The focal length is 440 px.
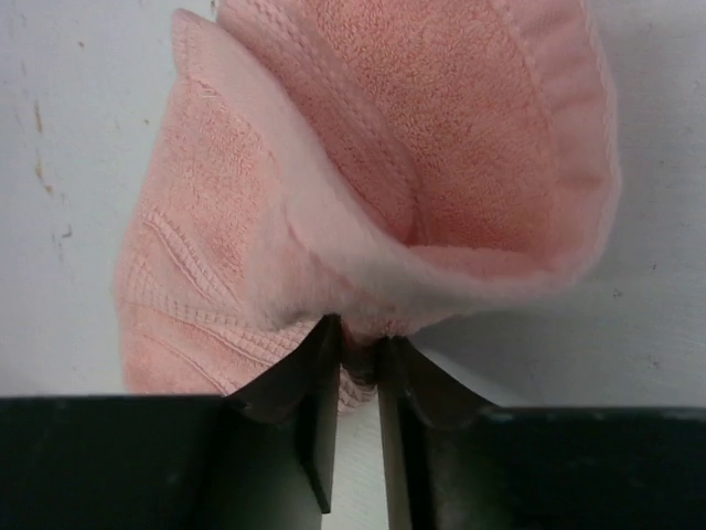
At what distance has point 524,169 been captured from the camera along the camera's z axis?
0.384 feet

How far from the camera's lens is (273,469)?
2.03 inches

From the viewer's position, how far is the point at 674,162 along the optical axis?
0.329 ft

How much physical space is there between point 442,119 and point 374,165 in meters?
0.025

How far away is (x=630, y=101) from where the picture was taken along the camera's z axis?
0.101m

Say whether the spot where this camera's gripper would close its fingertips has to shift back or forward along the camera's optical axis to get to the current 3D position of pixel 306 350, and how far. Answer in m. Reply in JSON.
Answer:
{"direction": "back", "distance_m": 0.041}

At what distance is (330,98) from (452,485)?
12.4cm

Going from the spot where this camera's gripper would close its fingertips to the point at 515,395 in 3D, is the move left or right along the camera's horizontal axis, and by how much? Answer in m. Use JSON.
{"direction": "right", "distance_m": 0.050}

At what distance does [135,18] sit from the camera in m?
0.183

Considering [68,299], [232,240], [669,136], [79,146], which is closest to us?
[669,136]

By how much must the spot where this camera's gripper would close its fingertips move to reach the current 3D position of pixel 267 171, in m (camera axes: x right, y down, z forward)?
(-0.033, -0.054, 0.008)

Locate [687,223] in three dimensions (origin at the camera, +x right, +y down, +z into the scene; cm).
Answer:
(7.7, -1.1, 10.2)

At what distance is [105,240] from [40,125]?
7.9cm

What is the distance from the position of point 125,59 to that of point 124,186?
0.197 ft

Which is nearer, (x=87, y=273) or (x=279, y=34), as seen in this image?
(x=279, y=34)

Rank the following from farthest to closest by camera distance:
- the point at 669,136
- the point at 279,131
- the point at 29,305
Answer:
the point at 29,305 → the point at 279,131 → the point at 669,136

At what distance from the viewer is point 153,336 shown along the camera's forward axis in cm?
21.1

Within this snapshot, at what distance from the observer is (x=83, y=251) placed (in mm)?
260

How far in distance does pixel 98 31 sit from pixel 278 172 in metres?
0.127

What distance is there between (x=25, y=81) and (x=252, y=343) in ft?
0.681

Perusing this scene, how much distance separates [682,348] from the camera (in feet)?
0.358

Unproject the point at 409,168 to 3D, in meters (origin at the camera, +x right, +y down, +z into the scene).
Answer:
(0.015, -0.032, 0.133)

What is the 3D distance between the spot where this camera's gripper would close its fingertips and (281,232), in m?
0.042

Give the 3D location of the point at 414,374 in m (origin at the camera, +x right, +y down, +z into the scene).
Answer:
(0.011, 0.022, 0.094)

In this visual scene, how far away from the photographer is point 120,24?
18.8 centimetres

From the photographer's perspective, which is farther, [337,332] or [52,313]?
[52,313]

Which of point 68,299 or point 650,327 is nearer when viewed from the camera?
point 650,327
